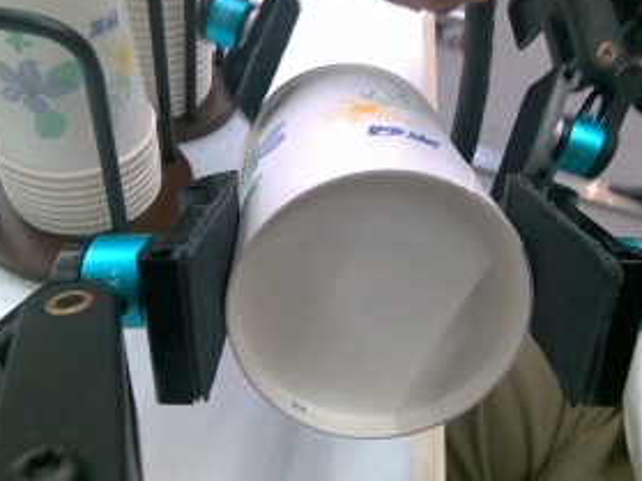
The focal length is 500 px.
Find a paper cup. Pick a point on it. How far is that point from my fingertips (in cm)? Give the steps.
Where the fingertips would meet: at (369, 237), depth: about 11.4 cm
Paper cup: at (378, 311), depth: about 8.6 cm
Forward = object depth - fingertip depth = 8.6 - 11.4 = -2.8 cm
Right of the fingertips: about -0.1 cm
Down from the fingertips: about 1.1 cm
Straight-line distance = sqrt(forward^2 + right^2 + down^2) = sqrt((-2.8)^2 + (-0.1)^2 + 1.1^2) = 3.0 cm
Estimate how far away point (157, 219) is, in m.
0.251
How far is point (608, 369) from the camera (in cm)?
7.5
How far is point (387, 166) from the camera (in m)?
0.078
